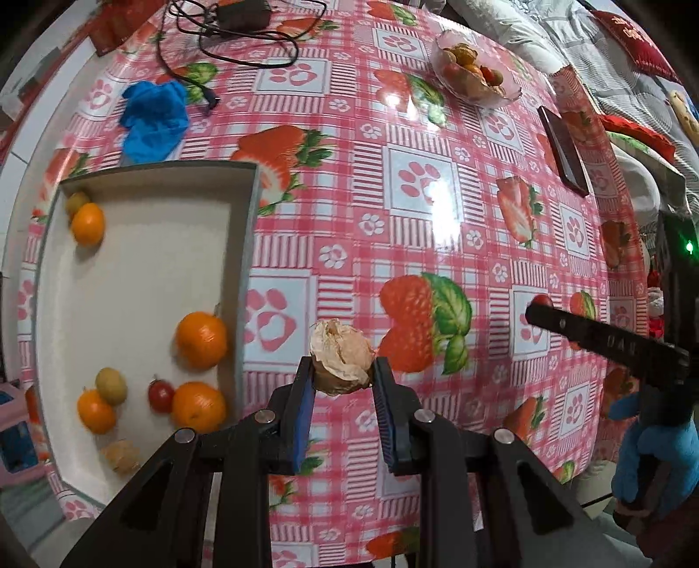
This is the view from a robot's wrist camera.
Q: Find a cherry tomato and give the pixel.
A: [160, 395]
Q: Is a blue glove visible?
A: yes
Q: At which pixel can you see a grey tray, and how far away, in inches?
A: [244, 245], 5.9 inches
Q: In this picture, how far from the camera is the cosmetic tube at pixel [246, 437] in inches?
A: not in this picture
